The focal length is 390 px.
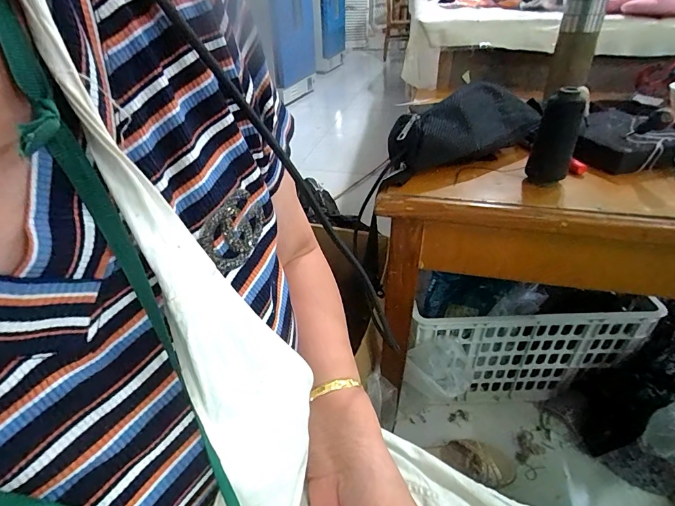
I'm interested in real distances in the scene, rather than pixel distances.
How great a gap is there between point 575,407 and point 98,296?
3.189ft

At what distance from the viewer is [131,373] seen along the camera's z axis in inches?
6.14

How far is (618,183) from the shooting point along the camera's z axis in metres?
0.495

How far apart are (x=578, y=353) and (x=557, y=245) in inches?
18.38

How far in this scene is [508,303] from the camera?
0.813 metres

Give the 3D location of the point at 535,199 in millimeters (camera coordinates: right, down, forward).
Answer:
(237, -64, 461)

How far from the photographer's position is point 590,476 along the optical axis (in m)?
0.761

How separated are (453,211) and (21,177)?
1.413 ft

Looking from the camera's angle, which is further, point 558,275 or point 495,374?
point 495,374

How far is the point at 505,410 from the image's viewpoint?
0.856 metres

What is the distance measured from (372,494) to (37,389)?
0.649ft

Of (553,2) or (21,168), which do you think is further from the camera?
(553,2)

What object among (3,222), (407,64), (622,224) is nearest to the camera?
(3,222)

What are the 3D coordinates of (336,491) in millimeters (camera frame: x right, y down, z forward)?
(-1, 163, 263)

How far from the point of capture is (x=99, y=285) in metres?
0.149

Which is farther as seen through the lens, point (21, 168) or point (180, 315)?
point (180, 315)

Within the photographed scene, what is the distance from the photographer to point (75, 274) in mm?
142

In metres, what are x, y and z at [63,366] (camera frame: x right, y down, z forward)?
(-0.102, 0.042, 0.143)

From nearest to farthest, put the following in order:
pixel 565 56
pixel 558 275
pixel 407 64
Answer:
pixel 558 275 < pixel 565 56 < pixel 407 64

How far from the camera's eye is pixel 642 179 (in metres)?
0.494

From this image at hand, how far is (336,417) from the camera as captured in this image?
0.934ft

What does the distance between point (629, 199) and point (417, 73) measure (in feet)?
2.231

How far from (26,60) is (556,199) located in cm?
49.3
